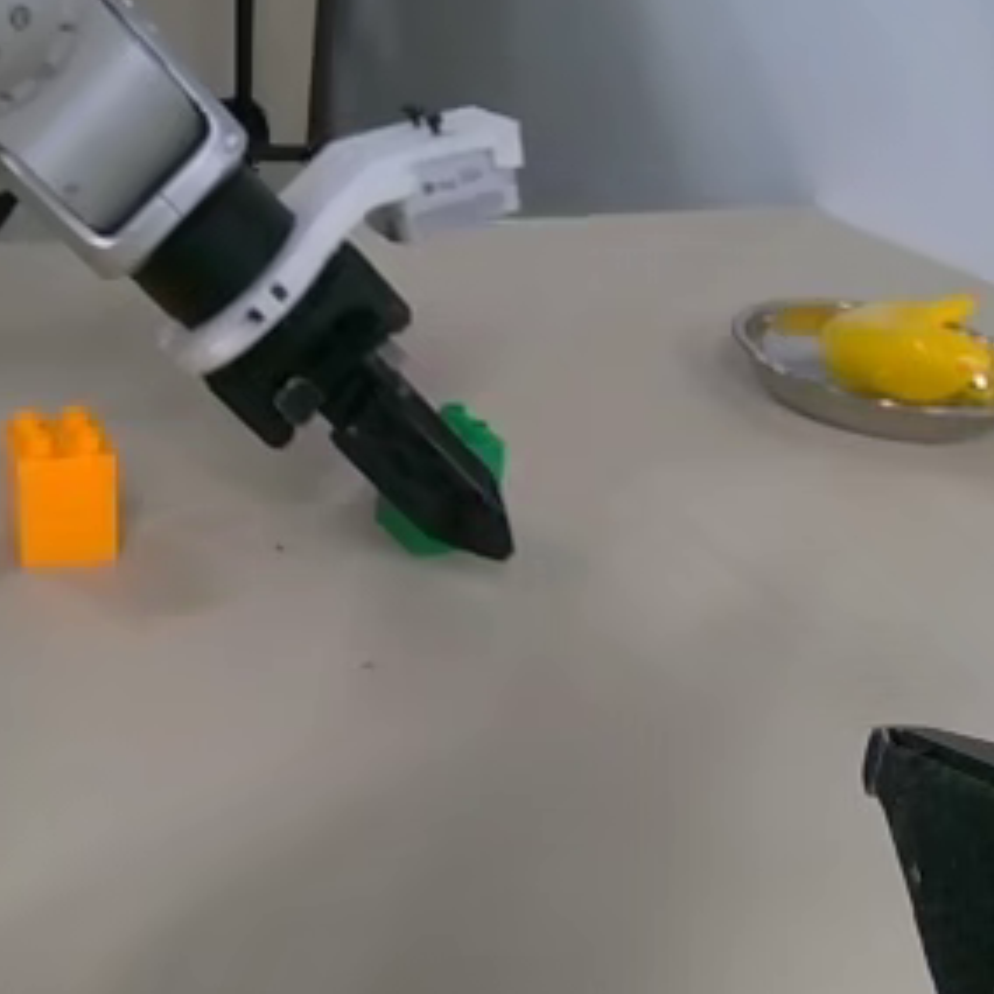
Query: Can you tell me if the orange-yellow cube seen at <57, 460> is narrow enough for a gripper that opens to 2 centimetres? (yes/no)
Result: No
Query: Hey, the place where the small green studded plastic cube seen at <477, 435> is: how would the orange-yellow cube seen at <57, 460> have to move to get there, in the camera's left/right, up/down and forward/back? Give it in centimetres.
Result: 13.0 right, 1.3 up and 3.4 forward
